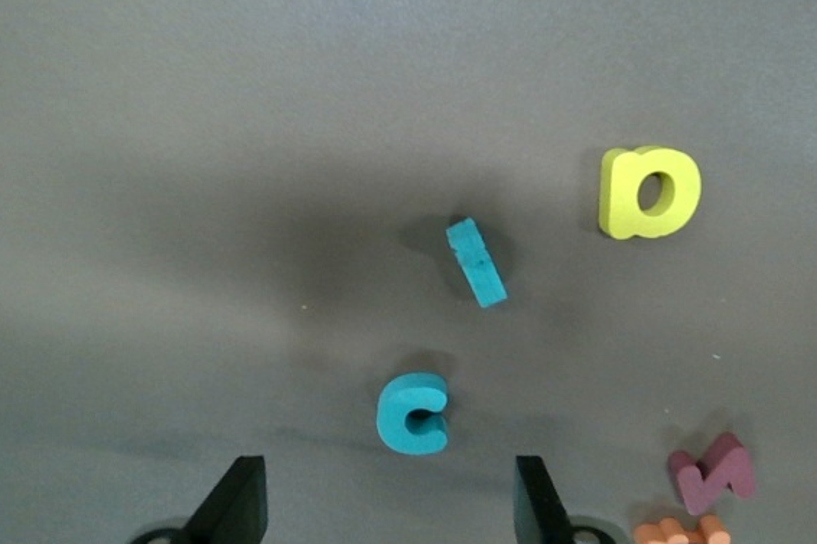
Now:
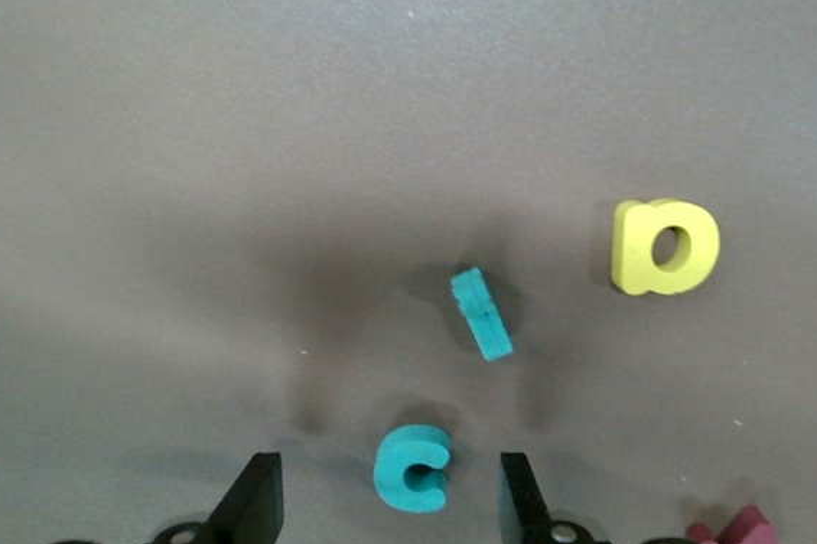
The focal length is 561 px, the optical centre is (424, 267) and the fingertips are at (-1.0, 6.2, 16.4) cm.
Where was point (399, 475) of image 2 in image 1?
[401, 421]
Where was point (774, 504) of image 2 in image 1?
[748, 429]
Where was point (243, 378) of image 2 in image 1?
[240, 337]
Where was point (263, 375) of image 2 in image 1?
[262, 332]
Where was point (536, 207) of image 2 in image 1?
[526, 156]
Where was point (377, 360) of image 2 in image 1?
[375, 311]
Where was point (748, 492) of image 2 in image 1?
[725, 420]
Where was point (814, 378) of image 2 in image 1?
[785, 312]
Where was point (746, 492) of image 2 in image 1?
[723, 420]
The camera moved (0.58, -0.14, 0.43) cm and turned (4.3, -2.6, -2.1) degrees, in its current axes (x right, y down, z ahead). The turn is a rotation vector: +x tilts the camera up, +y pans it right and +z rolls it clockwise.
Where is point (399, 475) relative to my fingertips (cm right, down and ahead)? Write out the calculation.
Same point in image 1: (401, 421)
Lens distortion: small
Corrected for the turn = (401, 421) rotated by (-4.3, 2.6, 2.1) degrees = (420, 467)
Disparity in x = 420 − 399 = 21 px
Pixels from centre = 420 − 424 = -4 px
Depth = (focal length × move right − pixels from centre × move ahead) / disparity = (561 × 0.58 − (-4) × 0.43) / 21 = (325.38 − (-1.72)) / 21 = 327.1 / 21 = 15.6 cm
Right of the camera = (x − centre x) × depth / focal length = (399 − 424) × 15.6 / 561 = -0.7 cm
Down from the camera = (y − centre y) × depth / focal length = (475 − 267) × 15.6 / 561 = 5.8 cm
Offset = (right, down, depth) − fingertips = (-0.7, 5.8, 15.6) − (-1.0, 6.2, 16.4) = (0.3, -0.4, -0.8) cm
Between the fingers? yes
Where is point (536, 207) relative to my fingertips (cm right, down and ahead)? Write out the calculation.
Same point in image 1: (526, 156)
Lens distortion: small
Corrected for the turn = (526, 156) rotated by (-4.3, 2.6, 2.1) degrees = (554, 203)
Disparity in x = 554 − 536 = 18 px
Pixels from centre = 554 − 424 = 130 px
Depth = (focal length × move right − pixels from centre × move ahead) / disparity = (561 × 0.58 − 130 × 0.43) / 18 = (325.38 − 55.9) / 18 = 269.48 / 18 = 15.0 cm
Right of the camera = (x − centre x) × depth / focal length = (536 − 424) × 15.0 / 561 = 3.0 cm
Down from the camera = (y − centre y) × depth / focal length = (207 − 267) × 15.0 / 561 = -1.6 cm
Offset = (right, down, depth) − fingertips = (3.0, -1.6, 15.0) − (-1.0, 6.2, 16.4) = (4.0, -7.8, -1.4) cm
Between the fingers? no
